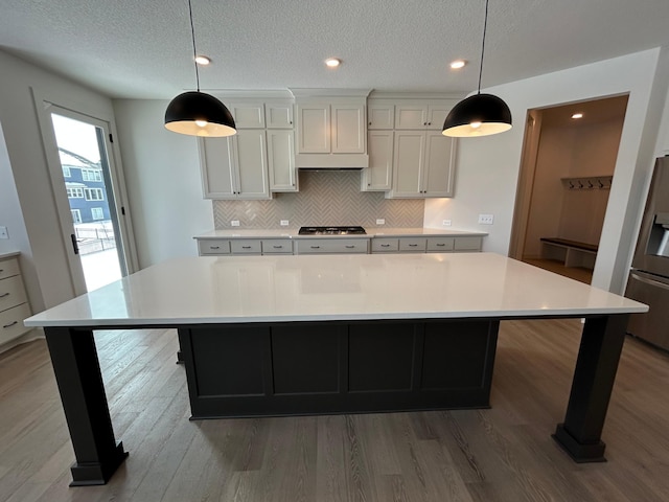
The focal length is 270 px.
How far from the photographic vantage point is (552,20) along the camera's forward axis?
79.0 inches

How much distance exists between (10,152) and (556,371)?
196 inches

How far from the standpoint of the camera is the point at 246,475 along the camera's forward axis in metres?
1.39

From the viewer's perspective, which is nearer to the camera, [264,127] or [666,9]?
[666,9]

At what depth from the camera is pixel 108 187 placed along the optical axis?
3.53 m

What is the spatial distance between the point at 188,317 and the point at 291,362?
30.1 inches

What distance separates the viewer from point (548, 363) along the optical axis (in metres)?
2.29

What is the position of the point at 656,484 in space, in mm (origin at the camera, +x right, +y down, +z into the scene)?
(1589, 1151, 1344)

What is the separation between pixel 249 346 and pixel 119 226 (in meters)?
3.28

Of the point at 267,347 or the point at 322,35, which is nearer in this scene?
the point at 267,347

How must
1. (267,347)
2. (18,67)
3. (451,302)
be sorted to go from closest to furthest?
(451,302) < (267,347) < (18,67)

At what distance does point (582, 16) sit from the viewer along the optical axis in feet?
6.42

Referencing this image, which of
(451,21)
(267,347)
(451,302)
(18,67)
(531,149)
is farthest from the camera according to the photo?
(531,149)

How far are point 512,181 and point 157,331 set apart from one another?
4.30m

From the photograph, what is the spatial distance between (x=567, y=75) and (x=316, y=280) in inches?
133

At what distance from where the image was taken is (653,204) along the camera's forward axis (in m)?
2.39

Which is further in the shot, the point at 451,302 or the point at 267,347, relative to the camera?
the point at 267,347

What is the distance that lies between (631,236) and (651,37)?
1.68 metres

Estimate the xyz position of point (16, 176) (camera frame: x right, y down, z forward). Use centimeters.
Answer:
(-284, -67, 243)

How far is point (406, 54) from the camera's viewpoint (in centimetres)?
250

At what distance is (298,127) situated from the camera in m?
3.39

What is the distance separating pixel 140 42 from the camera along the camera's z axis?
2254 millimetres

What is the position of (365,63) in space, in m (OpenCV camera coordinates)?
(0.30, -1.82, 2.64)
